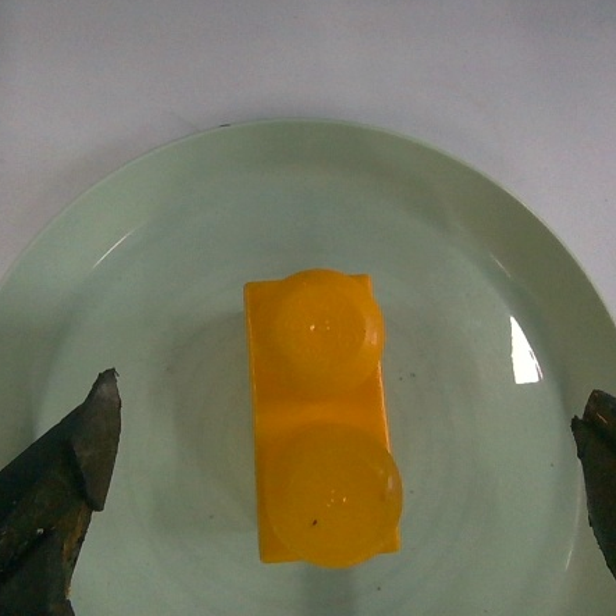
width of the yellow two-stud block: 0.026 metres
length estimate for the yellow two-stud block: 0.055 metres
